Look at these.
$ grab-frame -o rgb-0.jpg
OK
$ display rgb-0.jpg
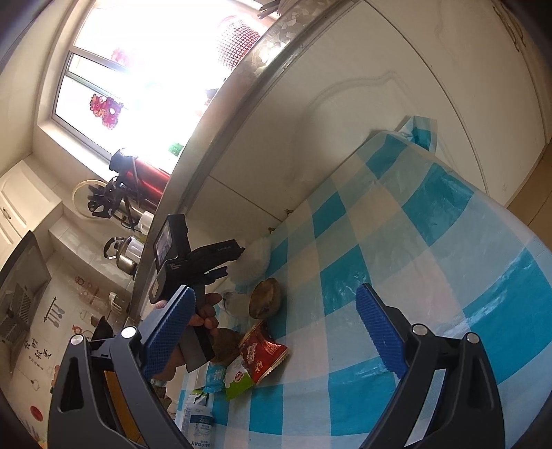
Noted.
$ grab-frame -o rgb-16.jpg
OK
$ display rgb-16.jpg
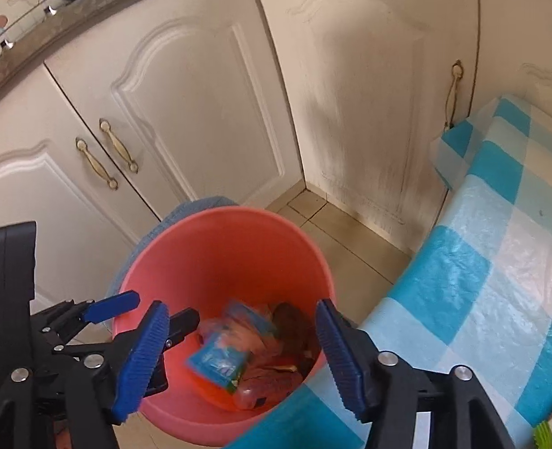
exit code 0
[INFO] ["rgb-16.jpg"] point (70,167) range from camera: 37.7 centimeters
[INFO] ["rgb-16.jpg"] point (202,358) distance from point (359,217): 58.4 centimeters
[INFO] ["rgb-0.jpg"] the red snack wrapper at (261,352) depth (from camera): 19.6 centimeters
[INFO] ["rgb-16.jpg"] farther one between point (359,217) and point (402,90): point (359,217)
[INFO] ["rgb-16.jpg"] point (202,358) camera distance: 33.3 centimeters
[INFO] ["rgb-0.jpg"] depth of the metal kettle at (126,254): 63.0 centimeters
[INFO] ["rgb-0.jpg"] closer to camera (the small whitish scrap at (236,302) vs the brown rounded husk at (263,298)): the brown rounded husk
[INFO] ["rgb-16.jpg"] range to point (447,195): 44.9 centimeters
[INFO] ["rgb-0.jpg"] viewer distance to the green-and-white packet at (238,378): 19.9 centimeters
